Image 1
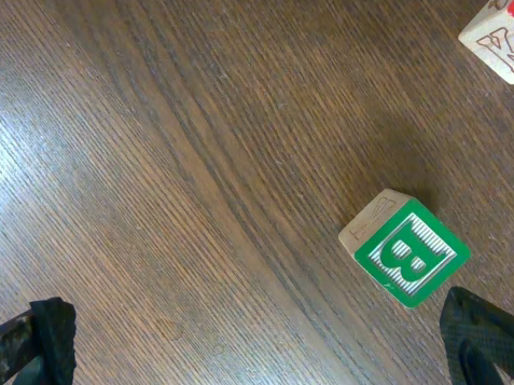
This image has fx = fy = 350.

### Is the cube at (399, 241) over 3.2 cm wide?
yes

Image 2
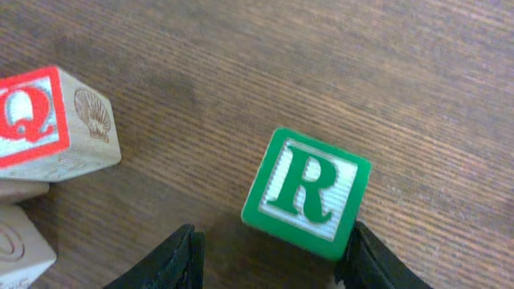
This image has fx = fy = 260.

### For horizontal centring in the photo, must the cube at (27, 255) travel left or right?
right

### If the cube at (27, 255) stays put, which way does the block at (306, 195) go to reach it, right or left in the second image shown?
left

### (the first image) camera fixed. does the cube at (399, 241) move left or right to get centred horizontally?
left

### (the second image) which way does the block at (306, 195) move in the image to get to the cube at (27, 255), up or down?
down

